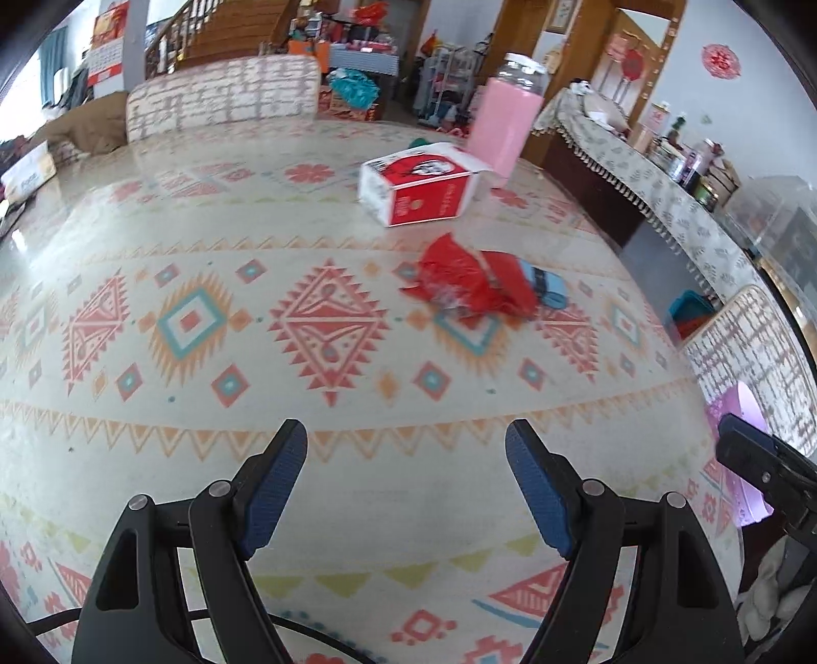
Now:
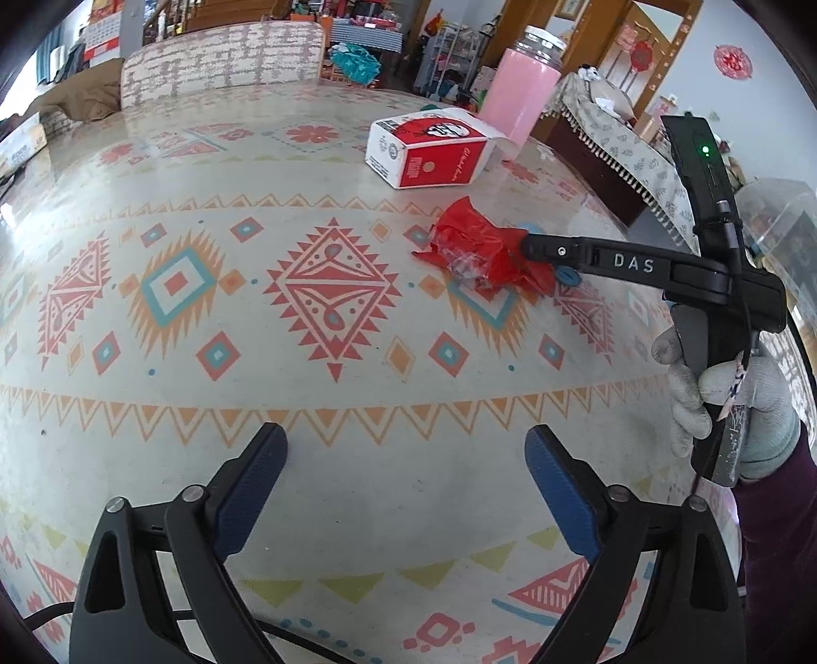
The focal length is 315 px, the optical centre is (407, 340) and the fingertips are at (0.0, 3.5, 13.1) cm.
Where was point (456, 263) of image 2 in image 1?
[441, 296]
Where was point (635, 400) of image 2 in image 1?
[620, 415]
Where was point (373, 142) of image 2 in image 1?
[364, 182]
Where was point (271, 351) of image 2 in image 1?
[275, 381]
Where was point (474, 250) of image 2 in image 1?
[457, 282]
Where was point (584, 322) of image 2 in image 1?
[567, 344]
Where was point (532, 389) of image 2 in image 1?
[511, 410]
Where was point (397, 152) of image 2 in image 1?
[386, 193]
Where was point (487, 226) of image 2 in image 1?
[469, 258]
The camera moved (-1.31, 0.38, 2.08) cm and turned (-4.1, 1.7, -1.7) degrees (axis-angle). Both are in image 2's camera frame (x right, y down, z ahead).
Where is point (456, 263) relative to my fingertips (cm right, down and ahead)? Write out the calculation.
Match in image 1: (441, 296)
Lens distortion: too large to triangulate
Estimated depth ≈ 18.5 cm
Right of the camera = (x - centre x) × depth / focal length = (456 - 407) × 18.5 / 315 = 2.9 cm
Down from the camera = (y - centre y) × depth / focal length = (263 - 340) × 18.5 / 315 = -4.5 cm
From the fingertips = (right, down, depth) - fingertips = (2.9, -4.5, 18.5) - (0.0, 3.5, 13.1) = (2.9, -8.0, 5.4) cm
Between the fingers? no
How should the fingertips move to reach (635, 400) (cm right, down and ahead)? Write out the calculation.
Match in image 1: (620, 415)
Lens distortion: too large to triangulate
Estimated depth ≈ 18.3 cm
Right of the camera ≈ 16.8 cm
Down from the camera ≈ 4.4 cm
From the fingertips = (right, down, depth) - fingertips = (16.8, 4.4, 18.3) - (0.0, 3.5, 13.1) = (16.8, 0.9, 5.2) cm
Between the fingers? no
